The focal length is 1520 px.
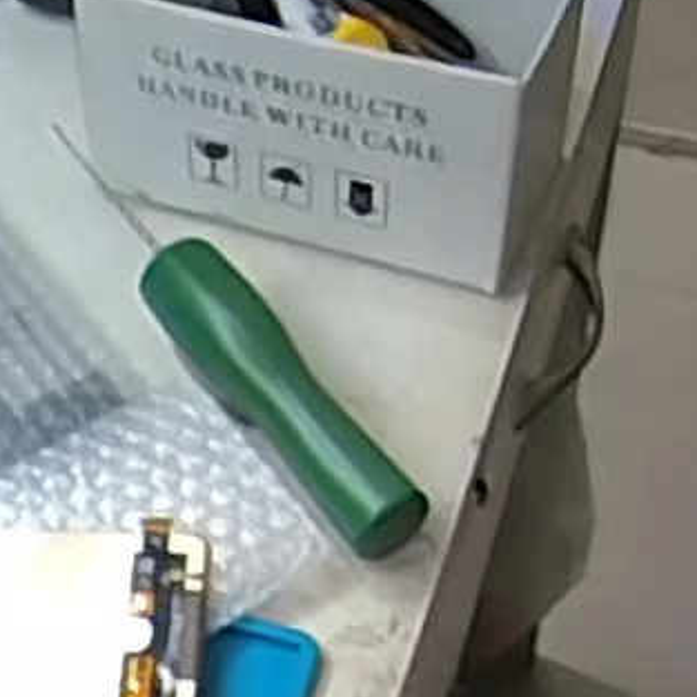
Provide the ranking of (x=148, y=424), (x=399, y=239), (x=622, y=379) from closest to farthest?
(x=148, y=424)
(x=399, y=239)
(x=622, y=379)

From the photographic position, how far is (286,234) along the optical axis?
23.71 inches

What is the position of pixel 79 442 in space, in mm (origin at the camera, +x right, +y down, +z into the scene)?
(-91, 31, 514)

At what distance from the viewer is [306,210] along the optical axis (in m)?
0.587

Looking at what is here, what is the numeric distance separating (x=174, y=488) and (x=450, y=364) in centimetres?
12.2

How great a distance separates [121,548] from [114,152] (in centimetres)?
19.0

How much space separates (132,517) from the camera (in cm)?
49.1

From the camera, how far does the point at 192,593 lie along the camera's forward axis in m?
0.475

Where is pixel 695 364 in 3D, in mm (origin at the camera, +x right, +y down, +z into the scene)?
(341, 14, 1524)

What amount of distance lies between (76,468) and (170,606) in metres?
0.063

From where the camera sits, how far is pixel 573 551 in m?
1.138

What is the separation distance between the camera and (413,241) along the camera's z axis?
575 millimetres

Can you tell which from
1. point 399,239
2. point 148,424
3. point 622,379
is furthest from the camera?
point 622,379

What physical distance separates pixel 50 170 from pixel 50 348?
0.098 m

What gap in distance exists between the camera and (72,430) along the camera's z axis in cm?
51.9

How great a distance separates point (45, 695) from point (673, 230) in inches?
51.47

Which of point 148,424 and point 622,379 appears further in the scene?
point 622,379

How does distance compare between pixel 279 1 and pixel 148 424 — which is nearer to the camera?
pixel 148 424

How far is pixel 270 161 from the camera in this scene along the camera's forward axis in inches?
22.73

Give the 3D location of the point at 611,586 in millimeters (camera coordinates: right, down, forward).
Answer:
(246, 223, 1466)

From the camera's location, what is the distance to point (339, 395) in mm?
547

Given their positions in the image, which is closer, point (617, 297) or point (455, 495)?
point (455, 495)

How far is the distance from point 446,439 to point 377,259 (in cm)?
8.5
